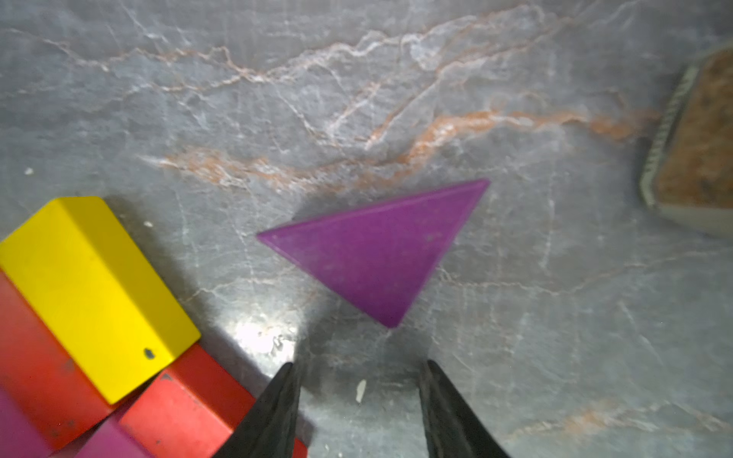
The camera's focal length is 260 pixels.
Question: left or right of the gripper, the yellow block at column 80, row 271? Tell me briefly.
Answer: Measured against the claw, the yellow block lies left.

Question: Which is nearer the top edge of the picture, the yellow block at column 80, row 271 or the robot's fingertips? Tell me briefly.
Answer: The yellow block at column 80, row 271 is closer to the top edge than the robot's fingertips.

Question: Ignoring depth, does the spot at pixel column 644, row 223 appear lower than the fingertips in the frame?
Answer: No.

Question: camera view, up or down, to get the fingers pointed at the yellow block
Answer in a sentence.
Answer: In the wrist camera image, pointing straight at the yellow block requires the gripper to move up.

